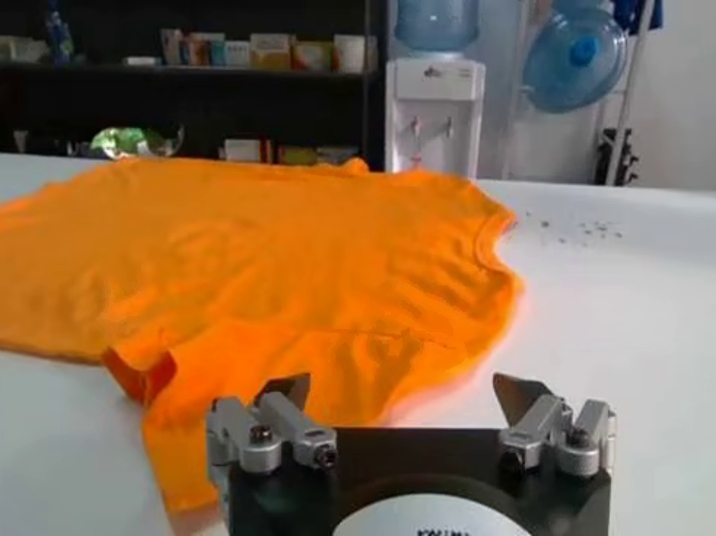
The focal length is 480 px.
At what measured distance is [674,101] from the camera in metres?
1.670

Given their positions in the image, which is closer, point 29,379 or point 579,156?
point 29,379

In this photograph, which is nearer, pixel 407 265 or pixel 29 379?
pixel 29 379

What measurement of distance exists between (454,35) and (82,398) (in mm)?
1490

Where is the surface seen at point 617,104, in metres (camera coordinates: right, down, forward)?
(0.943, -0.595, 1.681)

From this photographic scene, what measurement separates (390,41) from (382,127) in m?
0.294

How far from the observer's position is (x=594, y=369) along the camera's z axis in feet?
0.915

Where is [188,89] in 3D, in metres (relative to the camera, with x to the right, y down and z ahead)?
(-0.680, -0.720, 1.954)

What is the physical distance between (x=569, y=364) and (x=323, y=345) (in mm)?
151

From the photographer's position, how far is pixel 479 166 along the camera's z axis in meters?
1.878

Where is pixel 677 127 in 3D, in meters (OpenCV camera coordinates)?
(1.187, -0.523, 1.707)

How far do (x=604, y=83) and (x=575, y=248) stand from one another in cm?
112.0

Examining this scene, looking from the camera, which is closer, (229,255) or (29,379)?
(29,379)

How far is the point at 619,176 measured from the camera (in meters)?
1.677

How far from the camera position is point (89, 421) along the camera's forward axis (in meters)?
0.250

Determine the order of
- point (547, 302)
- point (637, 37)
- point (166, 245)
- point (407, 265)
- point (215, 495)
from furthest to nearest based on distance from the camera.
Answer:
point (637, 37)
point (166, 245)
point (407, 265)
point (547, 302)
point (215, 495)

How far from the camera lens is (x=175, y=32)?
1836 millimetres

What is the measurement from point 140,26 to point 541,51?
1.528m

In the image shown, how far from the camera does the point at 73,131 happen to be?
6.966 feet

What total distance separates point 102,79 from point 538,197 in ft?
6.719

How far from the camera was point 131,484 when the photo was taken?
0.215 m

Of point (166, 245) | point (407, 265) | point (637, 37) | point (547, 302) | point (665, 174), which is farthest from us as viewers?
point (665, 174)

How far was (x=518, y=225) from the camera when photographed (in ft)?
1.586
